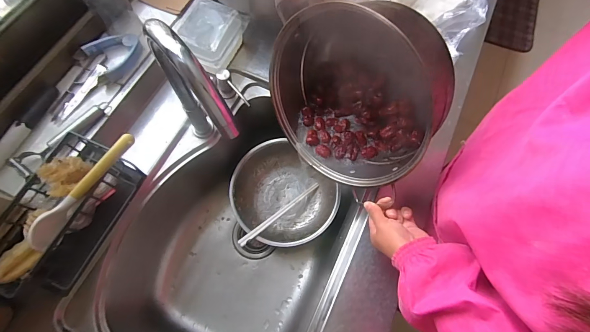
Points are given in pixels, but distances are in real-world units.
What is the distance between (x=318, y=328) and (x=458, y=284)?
24.3 centimetres

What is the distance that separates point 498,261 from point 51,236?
548mm

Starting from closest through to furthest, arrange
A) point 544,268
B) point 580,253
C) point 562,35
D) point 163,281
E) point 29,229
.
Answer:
point 580,253
point 544,268
point 29,229
point 163,281
point 562,35

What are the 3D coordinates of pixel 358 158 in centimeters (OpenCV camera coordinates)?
(11.1, -1.3, 54.4)

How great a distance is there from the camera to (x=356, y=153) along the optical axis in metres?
0.547

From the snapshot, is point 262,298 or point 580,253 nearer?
point 580,253

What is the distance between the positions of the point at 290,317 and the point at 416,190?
37.3 centimetres

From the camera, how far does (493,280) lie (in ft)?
0.965

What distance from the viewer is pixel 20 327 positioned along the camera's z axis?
47.8 centimetres

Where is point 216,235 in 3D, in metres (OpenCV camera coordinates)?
(-0.184, 0.164, 0.731)

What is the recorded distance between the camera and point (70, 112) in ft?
1.815

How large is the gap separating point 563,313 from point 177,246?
2.223 ft

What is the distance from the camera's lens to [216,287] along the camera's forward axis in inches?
27.28

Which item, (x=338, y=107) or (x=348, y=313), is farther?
(x=338, y=107)

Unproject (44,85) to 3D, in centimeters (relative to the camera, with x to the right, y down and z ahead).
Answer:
(-44.3, -14.2, 55.6)

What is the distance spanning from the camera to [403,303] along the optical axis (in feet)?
1.223

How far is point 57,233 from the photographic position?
0.437 meters

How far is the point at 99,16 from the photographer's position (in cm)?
59.0

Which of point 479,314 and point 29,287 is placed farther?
point 29,287

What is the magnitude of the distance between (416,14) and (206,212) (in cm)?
58.2

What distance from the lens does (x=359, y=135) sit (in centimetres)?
55.5

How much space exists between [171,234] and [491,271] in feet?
2.055

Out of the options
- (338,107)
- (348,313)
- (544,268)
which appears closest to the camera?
(544,268)
